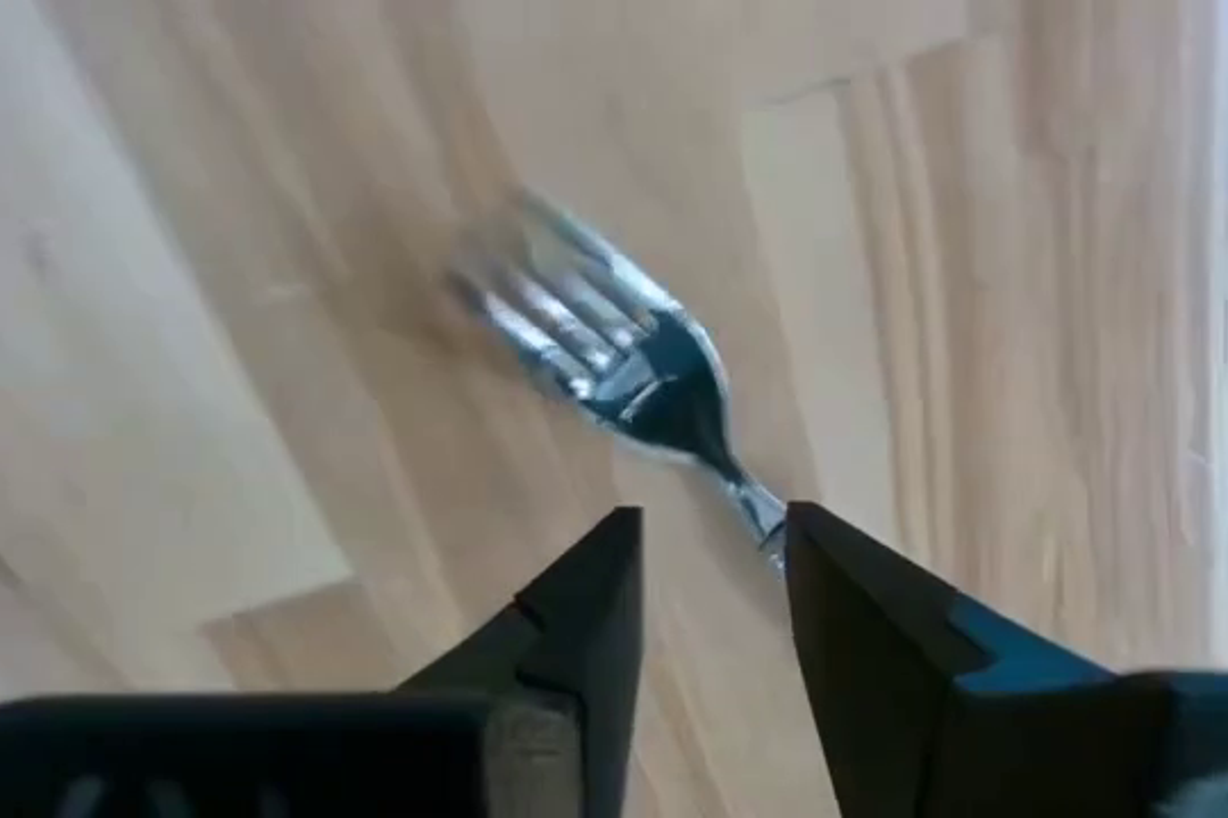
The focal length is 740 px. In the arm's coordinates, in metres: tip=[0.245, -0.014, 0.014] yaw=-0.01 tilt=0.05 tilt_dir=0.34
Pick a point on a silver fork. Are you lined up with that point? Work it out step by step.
Silver fork: at (612, 362)
Where the gripper would land: (697, 462)
Error right in the picture ≈ -0.014 m
Error up in the picture ≈ 0.020 m
Picture right, in the arm's axes = (cos(yaw), sin(yaw)) = (cos(-0.01), sin(-0.01)) = (1.000, -0.010)
Picture up, in the arm's axes = (-sin(yaw), cos(yaw)) = (0.010, 1.000)
Move = error right * picture right + error up * picture up = -0.014 * (1.000, -0.010) + 0.020 * (0.010, 1.000) = (-0.014, 0.020) m
Target = tip + move = (0.245, -0.014) + (-0.014, 0.020) = (0.231, 0.006) m
Distance to move = sqrt((-0.014)^2 + 0.020^2) = 0.024 m
Lined up (within 0.02 m)? 0.024 >= 0.02, so no
